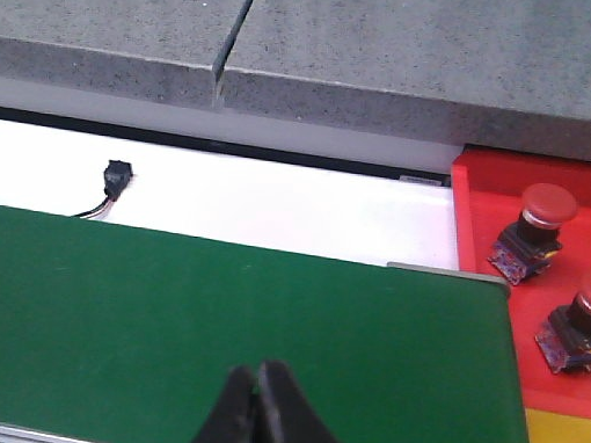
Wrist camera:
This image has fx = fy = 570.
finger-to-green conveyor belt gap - 0.23 meters
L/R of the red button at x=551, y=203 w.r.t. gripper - Right
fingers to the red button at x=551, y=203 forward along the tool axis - 0.30 meters
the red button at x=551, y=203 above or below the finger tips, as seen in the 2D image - Above
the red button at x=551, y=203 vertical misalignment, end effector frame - Down: 0.04 meters
